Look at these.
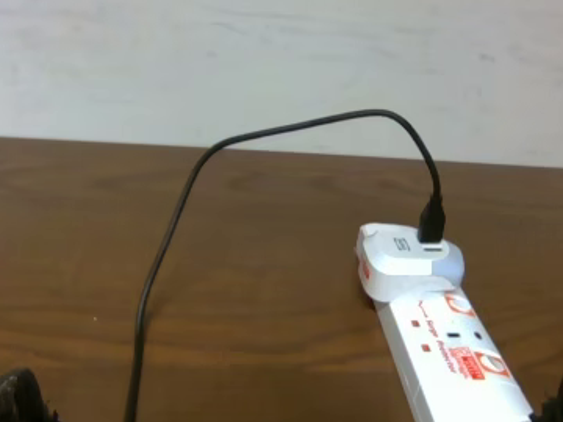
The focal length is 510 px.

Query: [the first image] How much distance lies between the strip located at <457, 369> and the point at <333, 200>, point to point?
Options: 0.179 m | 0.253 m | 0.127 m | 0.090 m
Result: 0.253 m
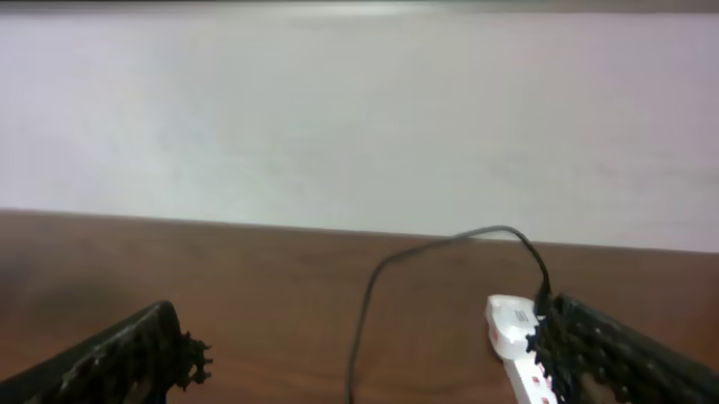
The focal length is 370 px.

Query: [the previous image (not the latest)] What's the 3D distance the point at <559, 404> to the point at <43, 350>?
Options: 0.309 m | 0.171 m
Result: 0.309 m
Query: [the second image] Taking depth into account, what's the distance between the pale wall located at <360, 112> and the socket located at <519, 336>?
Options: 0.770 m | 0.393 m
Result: 0.393 m
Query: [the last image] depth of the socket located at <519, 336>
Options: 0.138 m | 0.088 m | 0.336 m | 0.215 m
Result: 0.336 m
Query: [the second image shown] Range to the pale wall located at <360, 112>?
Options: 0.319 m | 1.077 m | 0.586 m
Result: 0.586 m
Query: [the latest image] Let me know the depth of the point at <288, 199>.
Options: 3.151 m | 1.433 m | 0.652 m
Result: 0.652 m
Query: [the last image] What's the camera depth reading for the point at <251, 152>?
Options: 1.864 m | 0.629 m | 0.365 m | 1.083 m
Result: 0.629 m
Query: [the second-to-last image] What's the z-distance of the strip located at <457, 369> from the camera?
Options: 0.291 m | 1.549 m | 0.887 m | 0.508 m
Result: 0.291 m
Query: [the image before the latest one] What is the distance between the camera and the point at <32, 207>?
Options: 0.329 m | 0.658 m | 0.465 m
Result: 0.465 m
